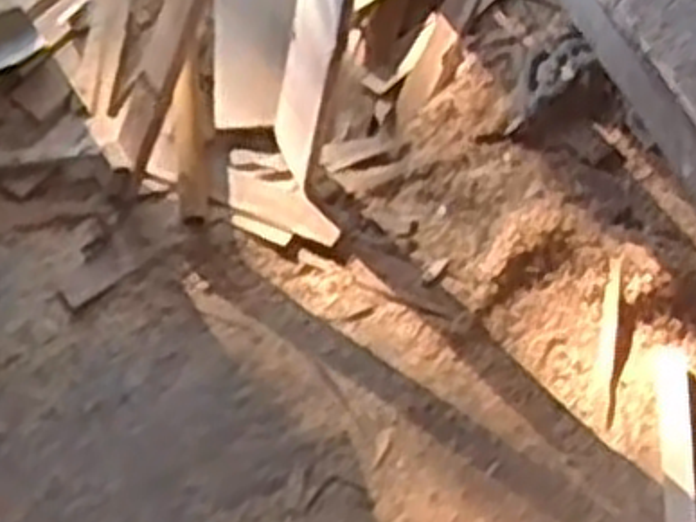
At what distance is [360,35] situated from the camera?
210.9cm

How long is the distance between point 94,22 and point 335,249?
2.106ft

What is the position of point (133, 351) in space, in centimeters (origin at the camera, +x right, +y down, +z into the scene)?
(-30.7, 13.1, 193.4)

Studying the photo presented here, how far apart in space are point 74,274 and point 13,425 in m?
0.241

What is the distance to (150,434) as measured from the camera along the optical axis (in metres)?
1.844

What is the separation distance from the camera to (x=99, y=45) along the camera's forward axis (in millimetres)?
2223

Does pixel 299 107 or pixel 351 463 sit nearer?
pixel 351 463

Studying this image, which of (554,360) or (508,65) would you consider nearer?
(554,360)

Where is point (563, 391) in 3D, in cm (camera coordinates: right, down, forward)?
(30.8, 18.7, 177.4)

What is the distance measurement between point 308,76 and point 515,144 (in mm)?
348

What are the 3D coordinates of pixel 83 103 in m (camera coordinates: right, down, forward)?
(-0.433, -0.266, 2.184)

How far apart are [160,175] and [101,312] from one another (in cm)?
22.9

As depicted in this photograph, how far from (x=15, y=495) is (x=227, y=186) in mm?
537

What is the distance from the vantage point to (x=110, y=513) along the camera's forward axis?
1.795 m

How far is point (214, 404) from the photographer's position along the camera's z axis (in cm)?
185.5

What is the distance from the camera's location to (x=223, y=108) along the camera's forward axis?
2.115 meters

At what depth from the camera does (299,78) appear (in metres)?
1.925

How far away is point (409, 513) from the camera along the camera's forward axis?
5.634ft

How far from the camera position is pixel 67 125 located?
2178 millimetres

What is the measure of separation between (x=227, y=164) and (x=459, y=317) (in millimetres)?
457
